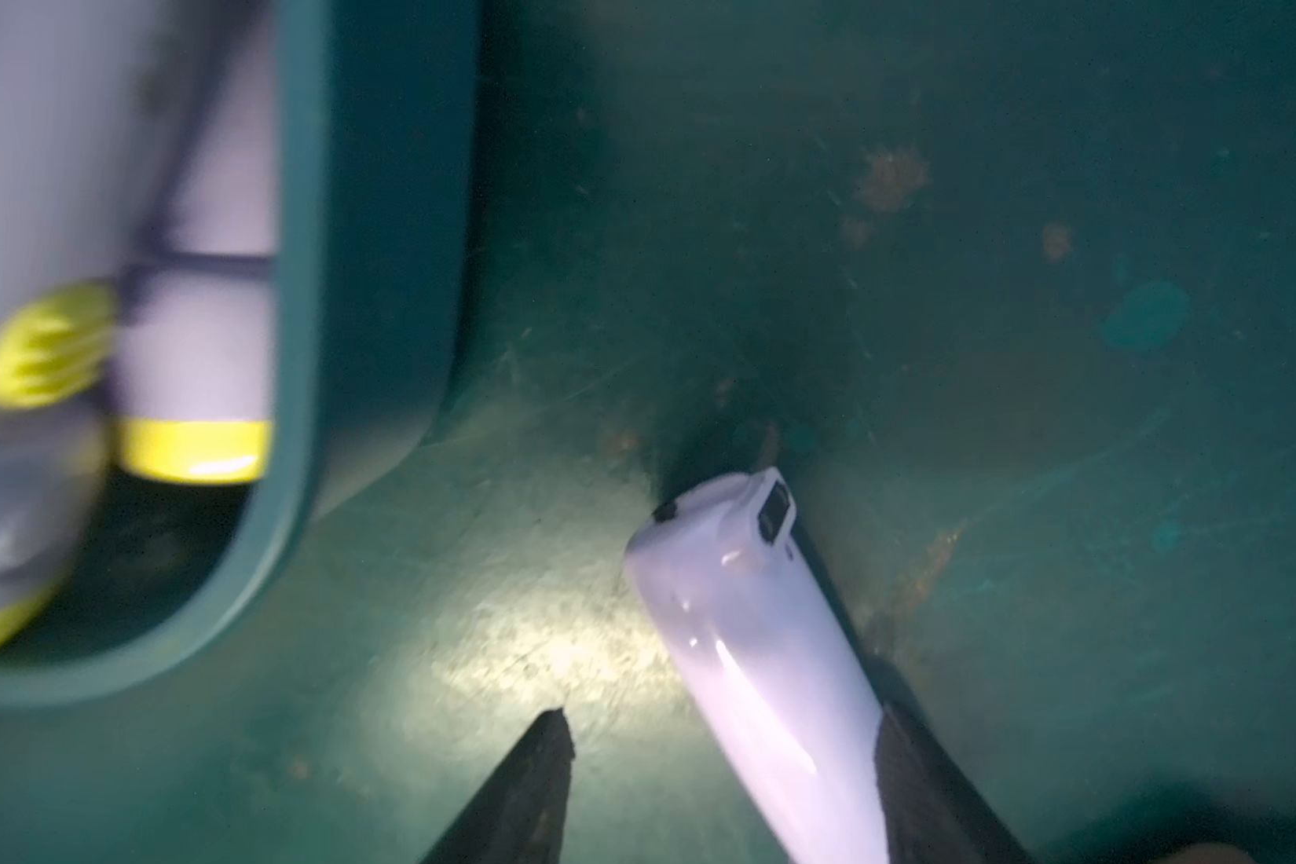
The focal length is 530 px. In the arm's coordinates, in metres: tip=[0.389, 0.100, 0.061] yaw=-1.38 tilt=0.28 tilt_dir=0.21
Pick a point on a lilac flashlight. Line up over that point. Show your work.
Lilac flashlight: pixel (761, 653)
Spot straight below the gripper: (728, 699)
Error right in the image ≈ 0.006 m
Error up in the image ≈ 0.010 m
Image right, in the arm's axes = (cos(yaw), sin(yaw)) = (cos(-1.38), sin(-1.38)) = (0.190, -0.982)
Image up, in the arm's axes = (-sin(yaw), cos(yaw)) = (0.982, 0.190)
Move = error right × image right + error up × image up = 0.006 × (0.190, -0.982) + 0.010 × (0.982, 0.190) = (0.011, -0.004) m
New position = tip + move = (0.389, 0.100) + (0.011, -0.004) = (0.400, 0.096) m
Distance to move = √(0.011² + (-0.004)²) = 0.012 m
Already lined up (within 0.02 m)? 0.012 < 0.02, so yes
